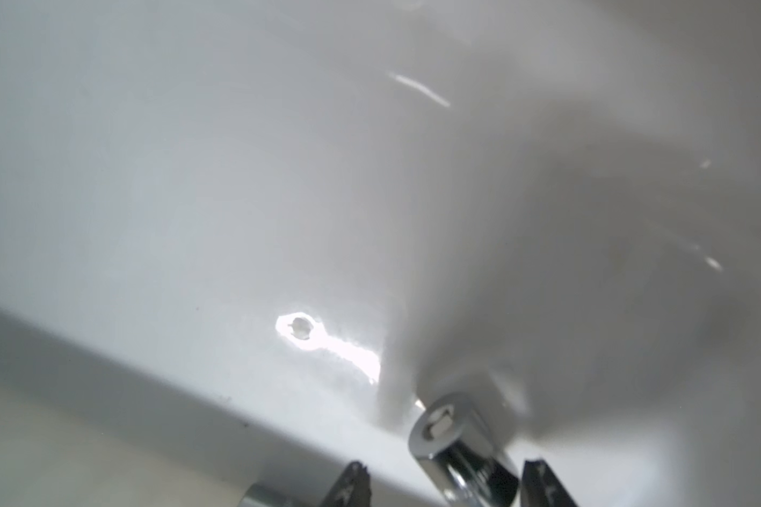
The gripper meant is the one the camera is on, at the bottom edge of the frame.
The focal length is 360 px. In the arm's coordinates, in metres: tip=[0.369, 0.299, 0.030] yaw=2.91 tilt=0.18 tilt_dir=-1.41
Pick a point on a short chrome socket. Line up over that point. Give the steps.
Short chrome socket: pixel (462, 463)
Where the gripper would land: (435, 480)
Gap right in the image ≈ 0.007 m
Gap up in the image ≈ 0.006 m
Image right, in the arm's axes = (cos(yaw), sin(yaw)) = (cos(2.91), sin(2.91)) = (-0.973, 0.230)
Image up, in the arm's axes = (-sin(yaw), cos(yaw)) = (-0.230, -0.973)
Move = gap right * image right + gap up * image up = 0.007 * (-0.973, 0.230) + 0.006 * (-0.230, -0.973) = (-0.008, -0.004) m
New position = tip + move = (0.369, 0.299) + (-0.008, -0.004) = (0.361, 0.295) m
Distance to move = sqrt((-0.008)^2 + (-0.004)^2) = 0.009 m
Lined up already (within 0.02 m)? 0.009 < 0.02, so yes
